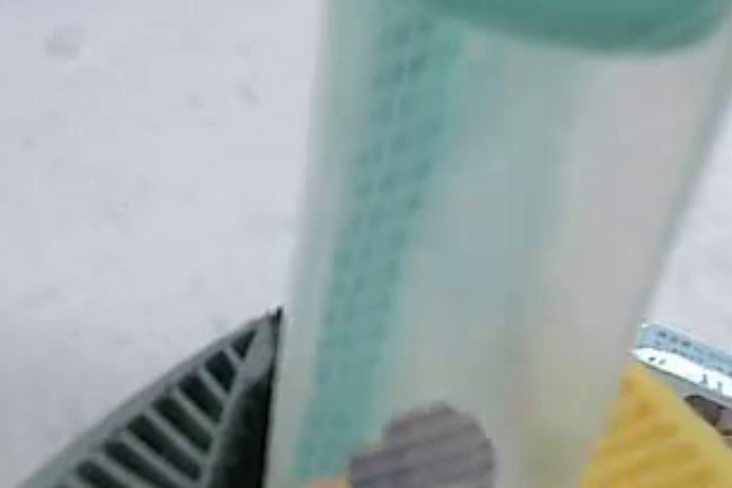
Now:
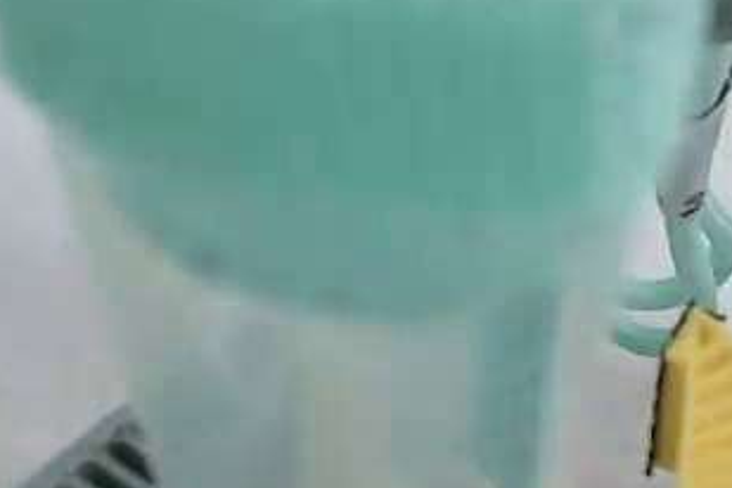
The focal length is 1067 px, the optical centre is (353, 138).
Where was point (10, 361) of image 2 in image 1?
out of view
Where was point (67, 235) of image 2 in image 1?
out of view
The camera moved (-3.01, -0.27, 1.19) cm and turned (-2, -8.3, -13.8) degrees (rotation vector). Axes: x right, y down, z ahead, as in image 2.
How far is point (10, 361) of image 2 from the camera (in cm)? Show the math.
Same point in image 1: out of view, so can't triangulate
Depth: about 25.6 cm
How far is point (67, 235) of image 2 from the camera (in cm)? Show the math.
Same point in image 1: out of view, so can't triangulate
Depth: about 28.4 cm
